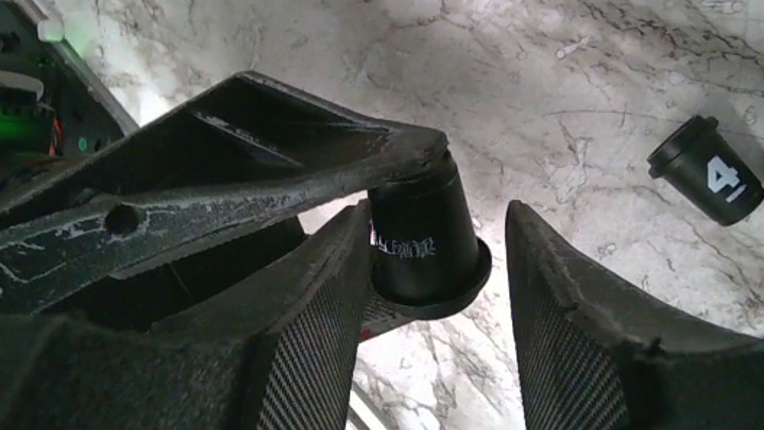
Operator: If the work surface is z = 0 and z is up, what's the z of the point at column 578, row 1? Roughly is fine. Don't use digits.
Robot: Zero millimetres.
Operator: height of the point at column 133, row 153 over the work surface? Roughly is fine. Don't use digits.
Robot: One hundred eighty-four millimetres.
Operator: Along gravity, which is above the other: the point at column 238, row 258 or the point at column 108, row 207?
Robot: The point at column 108, row 207.
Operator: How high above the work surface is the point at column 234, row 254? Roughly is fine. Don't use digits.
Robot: One hundred forty-eight millimetres.
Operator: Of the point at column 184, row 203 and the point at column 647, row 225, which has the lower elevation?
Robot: The point at column 647, row 225.
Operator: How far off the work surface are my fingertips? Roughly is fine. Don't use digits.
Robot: One hundred fifty-seven millimetres.
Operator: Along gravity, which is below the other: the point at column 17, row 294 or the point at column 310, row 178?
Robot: The point at column 310, row 178.
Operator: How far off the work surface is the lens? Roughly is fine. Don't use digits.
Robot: Two hundred eighty-nine millimetres.
